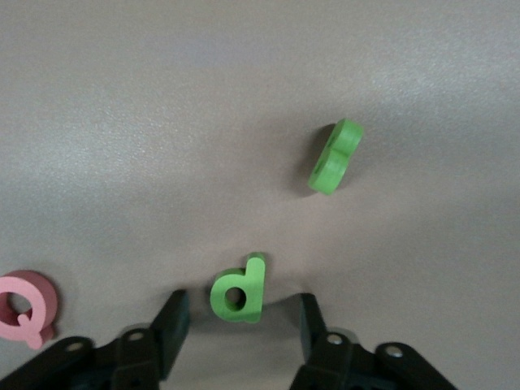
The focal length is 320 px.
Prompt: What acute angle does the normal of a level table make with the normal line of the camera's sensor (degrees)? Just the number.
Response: 9

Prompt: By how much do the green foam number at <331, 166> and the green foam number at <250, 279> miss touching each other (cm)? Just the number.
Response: 3.9

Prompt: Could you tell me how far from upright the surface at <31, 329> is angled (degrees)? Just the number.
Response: 89

